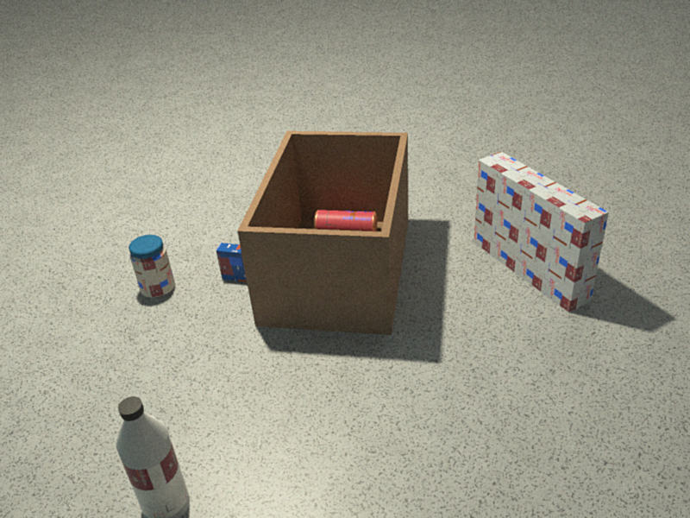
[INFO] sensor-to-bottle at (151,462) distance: 0.9 m
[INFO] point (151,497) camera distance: 0.9 m
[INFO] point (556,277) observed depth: 1.3 m
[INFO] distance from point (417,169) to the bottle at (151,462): 1.1 m
